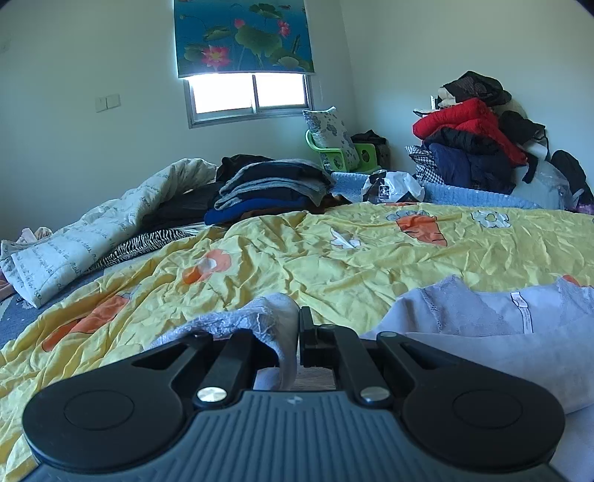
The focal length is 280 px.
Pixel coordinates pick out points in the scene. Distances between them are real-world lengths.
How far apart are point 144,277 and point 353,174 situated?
74.3 centimetres

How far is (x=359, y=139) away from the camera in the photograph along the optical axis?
90.62 inches

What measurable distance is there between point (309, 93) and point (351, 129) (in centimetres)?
56.9

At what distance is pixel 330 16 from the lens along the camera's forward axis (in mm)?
2004

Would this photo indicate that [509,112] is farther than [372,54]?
No

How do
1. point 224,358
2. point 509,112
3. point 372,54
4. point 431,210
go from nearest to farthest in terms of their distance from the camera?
point 224,358
point 431,210
point 509,112
point 372,54

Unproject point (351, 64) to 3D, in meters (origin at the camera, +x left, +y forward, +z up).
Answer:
(-0.574, 2.288, 1.810)

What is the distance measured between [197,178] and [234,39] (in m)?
1.47

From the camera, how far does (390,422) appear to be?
0.04 meters

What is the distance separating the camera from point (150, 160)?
62.23 inches

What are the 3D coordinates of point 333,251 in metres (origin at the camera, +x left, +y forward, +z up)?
(-0.061, 0.423, -0.008)

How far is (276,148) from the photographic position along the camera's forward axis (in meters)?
2.09

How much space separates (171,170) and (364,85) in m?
2.19

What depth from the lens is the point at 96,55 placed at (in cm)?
112.0

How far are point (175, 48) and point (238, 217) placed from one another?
166.9 cm

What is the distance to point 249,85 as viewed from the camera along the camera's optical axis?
1.85 m

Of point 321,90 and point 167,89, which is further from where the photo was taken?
point 321,90

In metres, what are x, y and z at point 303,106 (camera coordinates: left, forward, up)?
(-0.081, 2.165, 1.203)

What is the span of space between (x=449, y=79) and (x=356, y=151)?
3.268 feet

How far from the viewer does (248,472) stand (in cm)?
3.4

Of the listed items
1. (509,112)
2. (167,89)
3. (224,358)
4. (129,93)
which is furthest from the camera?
(167,89)

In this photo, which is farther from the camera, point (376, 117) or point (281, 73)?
point (376, 117)

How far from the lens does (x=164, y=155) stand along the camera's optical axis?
5.338 feet
